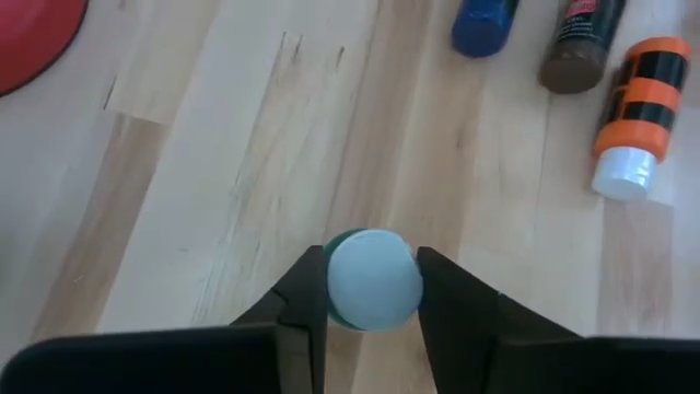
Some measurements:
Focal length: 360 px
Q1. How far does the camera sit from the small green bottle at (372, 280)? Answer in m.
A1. Looks like 0.094 m.

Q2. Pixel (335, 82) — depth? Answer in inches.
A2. About 8.5 in from the camera.

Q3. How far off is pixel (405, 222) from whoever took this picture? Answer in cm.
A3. 20.3 cm from the camera.

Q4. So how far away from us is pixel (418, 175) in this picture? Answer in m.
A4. The camera is 0.210 m from pixel (418, 175).

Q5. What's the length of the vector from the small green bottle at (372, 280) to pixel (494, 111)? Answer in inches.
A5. Roughly 6.9 in in a straight line.

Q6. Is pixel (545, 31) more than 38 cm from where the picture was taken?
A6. no

